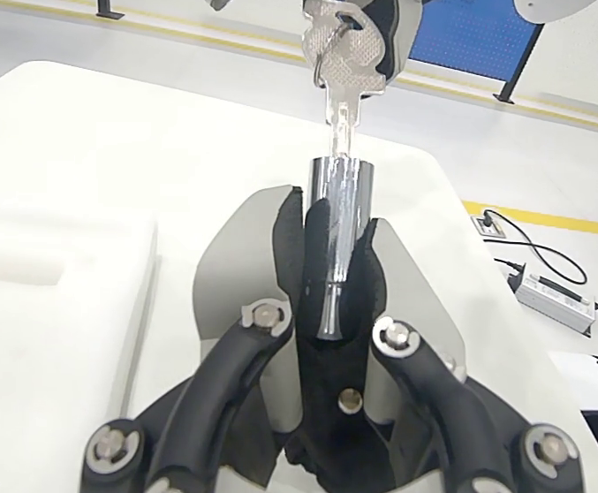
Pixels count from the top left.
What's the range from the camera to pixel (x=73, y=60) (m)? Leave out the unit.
2.134

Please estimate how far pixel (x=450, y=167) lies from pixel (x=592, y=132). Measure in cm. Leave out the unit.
170.6

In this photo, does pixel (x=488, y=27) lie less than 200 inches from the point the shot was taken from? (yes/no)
Yes.

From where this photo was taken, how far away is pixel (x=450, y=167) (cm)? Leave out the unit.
205.4

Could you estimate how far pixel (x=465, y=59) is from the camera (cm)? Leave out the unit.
296.0

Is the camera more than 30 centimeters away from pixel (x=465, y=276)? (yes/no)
Yes.

